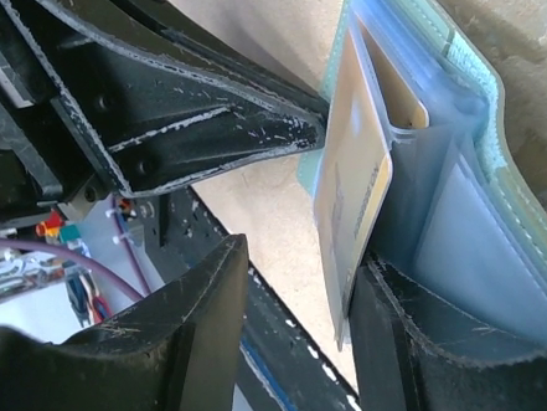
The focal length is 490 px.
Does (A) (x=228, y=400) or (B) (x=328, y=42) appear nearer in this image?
(A) (x=228, y=400)

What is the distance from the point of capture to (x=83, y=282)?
759mm

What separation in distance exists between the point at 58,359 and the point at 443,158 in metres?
0.09

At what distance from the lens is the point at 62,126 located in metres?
0.18

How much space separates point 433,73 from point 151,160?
118mm

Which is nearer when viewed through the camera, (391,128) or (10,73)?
(391,128)

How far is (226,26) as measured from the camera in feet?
0.76

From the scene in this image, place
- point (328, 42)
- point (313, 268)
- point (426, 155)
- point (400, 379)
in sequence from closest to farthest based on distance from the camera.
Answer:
point (400, 379)
point (426, 155)
point (328, 42)
point (313, 268)

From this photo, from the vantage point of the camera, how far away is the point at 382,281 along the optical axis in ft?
0.34

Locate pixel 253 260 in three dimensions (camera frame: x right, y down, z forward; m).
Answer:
(-0.011, 0.031, 0.284)

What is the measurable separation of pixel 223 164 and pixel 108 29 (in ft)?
0.20

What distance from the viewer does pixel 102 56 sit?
167 mm

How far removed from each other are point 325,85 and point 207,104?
45mm

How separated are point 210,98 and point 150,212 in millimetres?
226

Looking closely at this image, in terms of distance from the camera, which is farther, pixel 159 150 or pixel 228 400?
pixel 159 150

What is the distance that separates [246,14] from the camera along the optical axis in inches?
8.48

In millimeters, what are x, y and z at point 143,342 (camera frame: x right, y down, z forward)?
(-18, 19, 71)

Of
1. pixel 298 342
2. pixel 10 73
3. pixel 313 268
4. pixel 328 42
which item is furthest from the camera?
pixel 298 342

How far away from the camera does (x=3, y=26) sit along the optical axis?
15.0cm

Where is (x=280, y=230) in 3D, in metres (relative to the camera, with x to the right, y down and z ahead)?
(0.004, 0.012, 0.248)

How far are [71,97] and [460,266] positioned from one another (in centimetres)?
13.3

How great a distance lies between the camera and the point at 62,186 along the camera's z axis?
0.590ft

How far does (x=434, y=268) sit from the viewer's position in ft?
0.39
